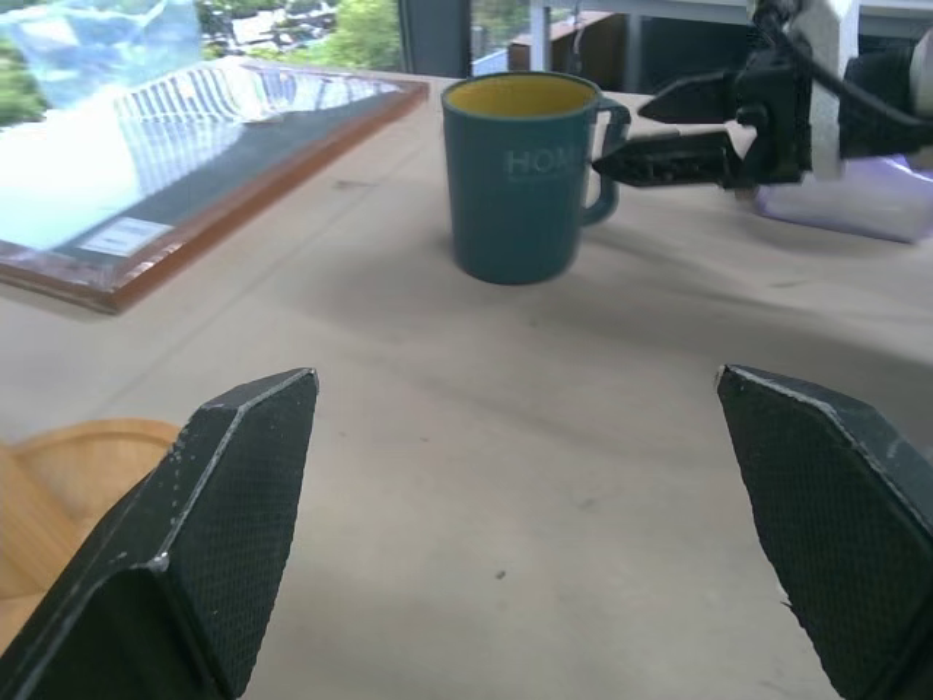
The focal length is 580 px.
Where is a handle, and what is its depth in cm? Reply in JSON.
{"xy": [620, 120], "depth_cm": 30.9}
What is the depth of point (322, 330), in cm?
29.3
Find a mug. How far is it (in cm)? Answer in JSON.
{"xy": [519, 130], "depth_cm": 25.6}
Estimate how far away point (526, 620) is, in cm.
17.4
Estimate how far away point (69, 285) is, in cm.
31.7
